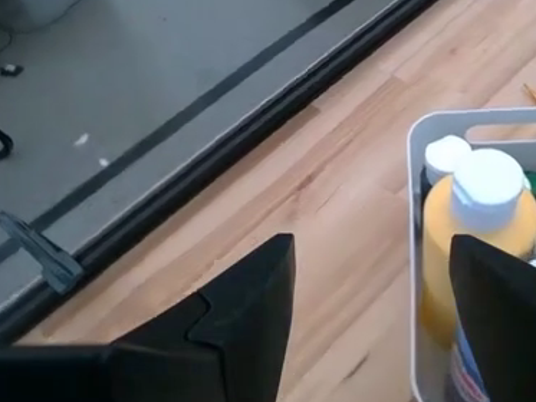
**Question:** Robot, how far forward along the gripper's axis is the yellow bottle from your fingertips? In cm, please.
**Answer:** 6.6 cm.

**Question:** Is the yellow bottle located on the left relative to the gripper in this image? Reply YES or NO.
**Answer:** NO.

